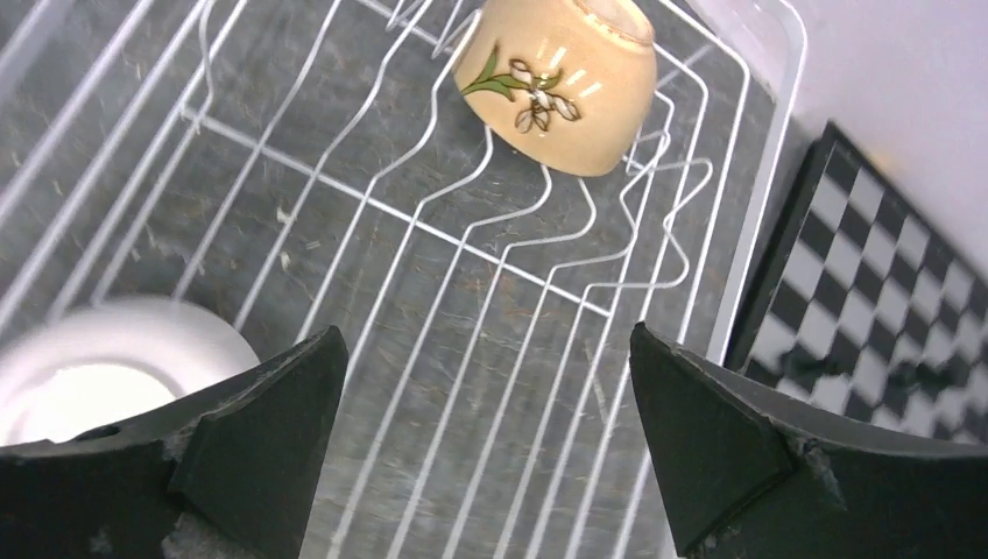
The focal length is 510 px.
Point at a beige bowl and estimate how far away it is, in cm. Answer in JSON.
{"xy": [554, 75], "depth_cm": 23.6}
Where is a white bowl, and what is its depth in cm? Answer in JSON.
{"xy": [135, 352], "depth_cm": 19.2}
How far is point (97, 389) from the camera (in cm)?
18.3
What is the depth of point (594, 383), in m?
0.349
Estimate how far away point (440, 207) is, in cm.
32.2
